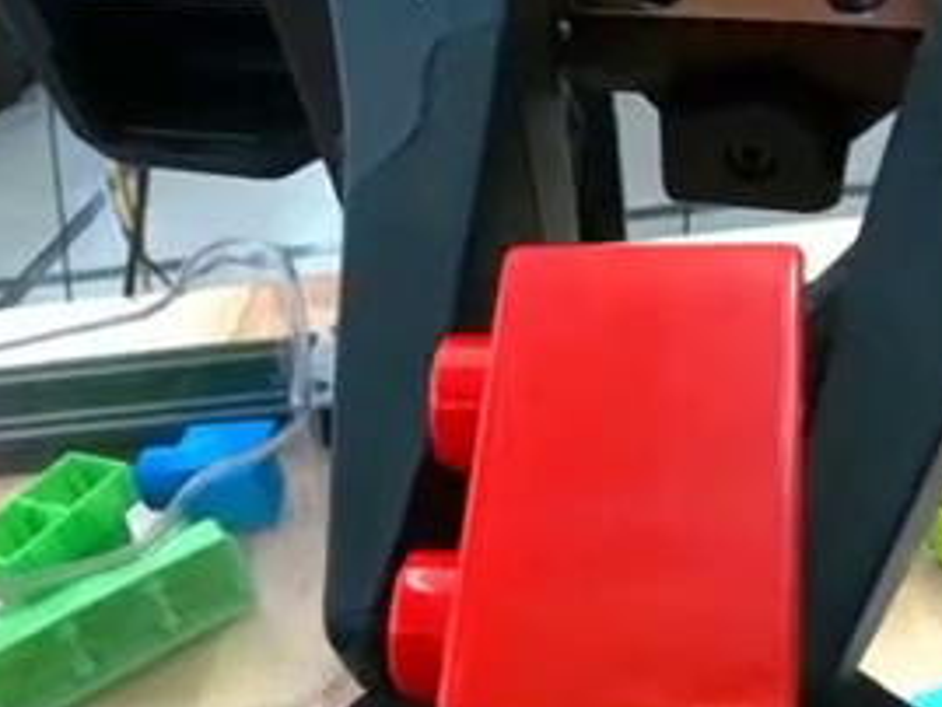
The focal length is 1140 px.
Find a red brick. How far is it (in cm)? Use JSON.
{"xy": [635, 523], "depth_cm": 6.9}
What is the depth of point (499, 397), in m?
0.075
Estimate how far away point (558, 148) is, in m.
0.118
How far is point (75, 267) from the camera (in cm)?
312.6
